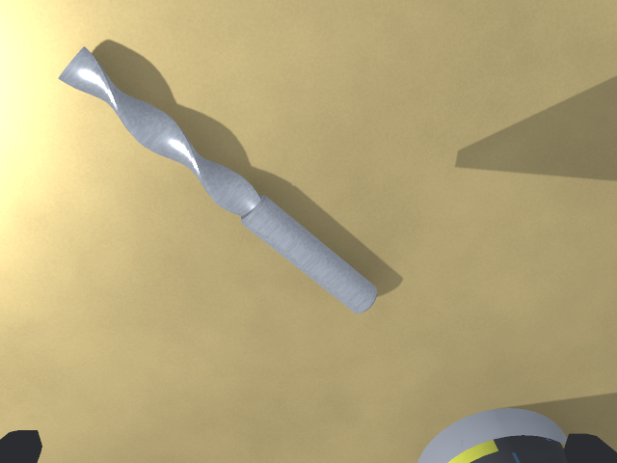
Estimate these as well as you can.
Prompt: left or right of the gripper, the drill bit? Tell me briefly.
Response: Left, no doubt.

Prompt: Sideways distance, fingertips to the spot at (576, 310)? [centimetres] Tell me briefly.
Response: Maybe 10.3 centimeters to the right.

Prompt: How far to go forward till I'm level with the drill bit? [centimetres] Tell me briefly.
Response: 8.8 centimeters forward.

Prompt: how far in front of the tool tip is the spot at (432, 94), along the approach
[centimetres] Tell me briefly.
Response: About 10.3 centimeters, forward only.

